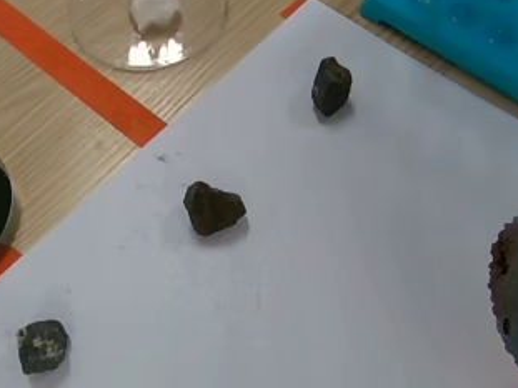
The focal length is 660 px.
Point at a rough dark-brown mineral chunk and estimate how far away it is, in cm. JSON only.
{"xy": [215, 208], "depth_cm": 30.0}
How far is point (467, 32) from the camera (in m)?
0.34
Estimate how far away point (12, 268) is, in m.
0.32
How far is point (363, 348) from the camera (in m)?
0.28
